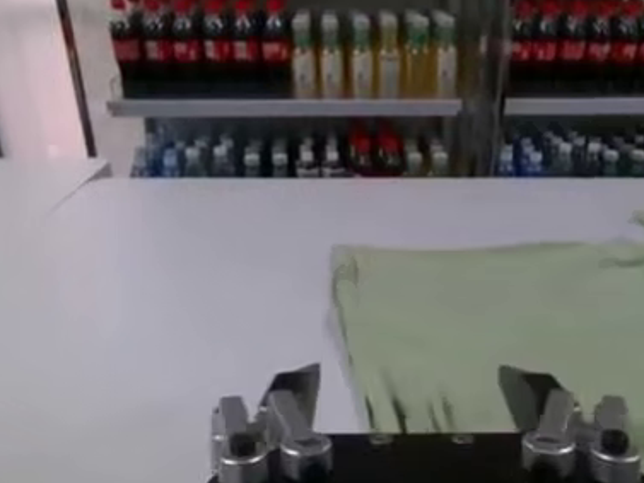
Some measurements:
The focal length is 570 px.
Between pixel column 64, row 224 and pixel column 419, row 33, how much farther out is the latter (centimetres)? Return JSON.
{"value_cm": 83}
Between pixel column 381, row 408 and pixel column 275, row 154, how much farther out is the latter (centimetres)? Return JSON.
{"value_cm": 123}
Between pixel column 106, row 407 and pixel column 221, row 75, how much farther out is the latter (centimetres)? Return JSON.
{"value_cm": 112}
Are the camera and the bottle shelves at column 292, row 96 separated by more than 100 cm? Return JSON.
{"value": true}
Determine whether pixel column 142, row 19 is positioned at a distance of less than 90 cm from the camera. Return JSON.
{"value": false}
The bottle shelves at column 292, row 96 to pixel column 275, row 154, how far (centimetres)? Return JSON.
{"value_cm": 17}
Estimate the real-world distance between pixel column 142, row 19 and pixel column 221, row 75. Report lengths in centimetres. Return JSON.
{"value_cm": 22}
